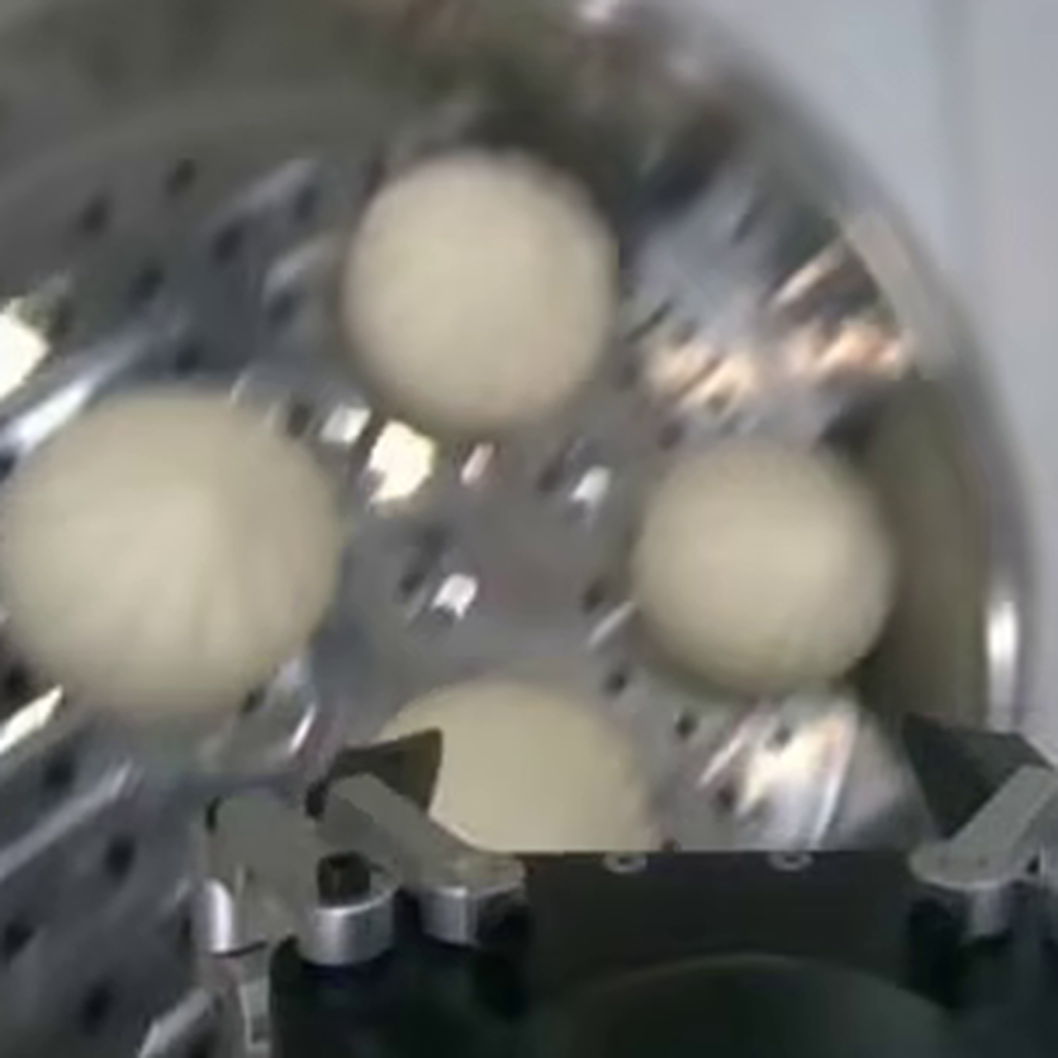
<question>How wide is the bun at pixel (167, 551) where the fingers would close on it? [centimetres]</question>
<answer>Approximately 7.1 centimetres.</answer>
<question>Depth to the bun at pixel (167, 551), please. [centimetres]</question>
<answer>Approximately 23.4 centimetres.</answer>
